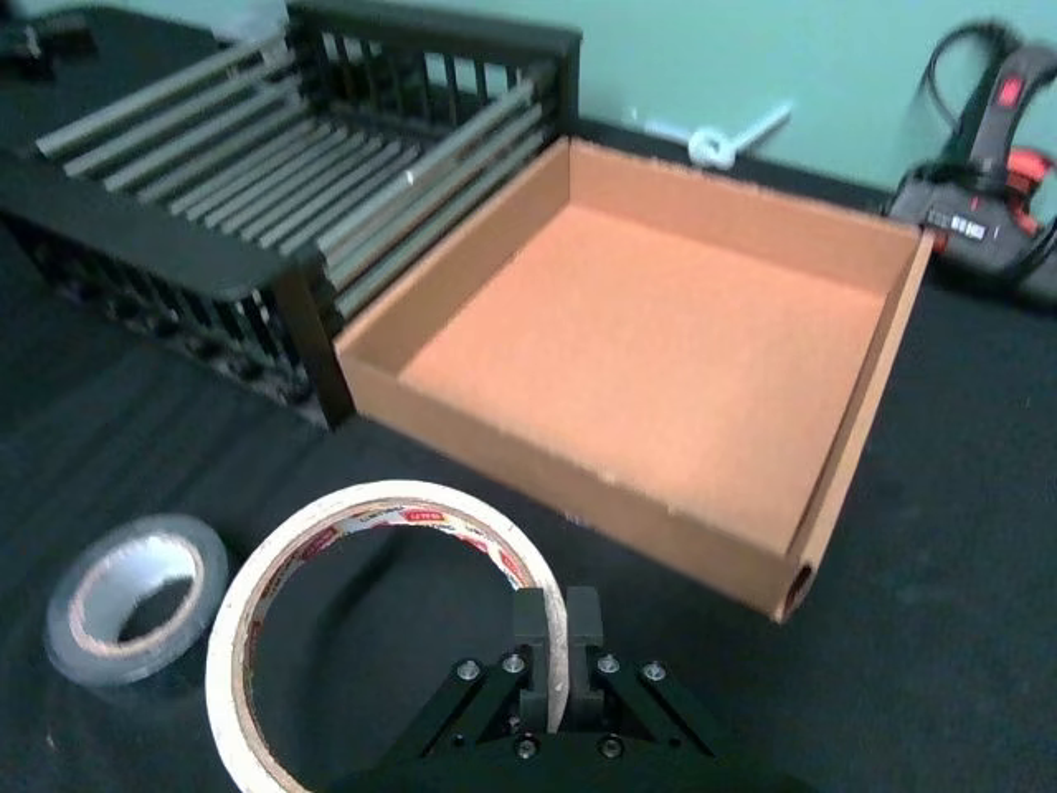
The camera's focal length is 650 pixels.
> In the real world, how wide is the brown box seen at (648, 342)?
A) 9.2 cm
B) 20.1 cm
B) 20.1 cm
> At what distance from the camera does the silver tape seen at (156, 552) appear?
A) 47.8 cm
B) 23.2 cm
B) 23.2 cm
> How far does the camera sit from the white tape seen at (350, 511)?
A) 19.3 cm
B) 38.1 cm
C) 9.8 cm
A) 19.3 cm
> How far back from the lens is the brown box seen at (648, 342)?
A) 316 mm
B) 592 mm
A) 316 mm
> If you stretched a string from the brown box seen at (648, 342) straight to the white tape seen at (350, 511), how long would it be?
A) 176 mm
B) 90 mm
A) 176 mm
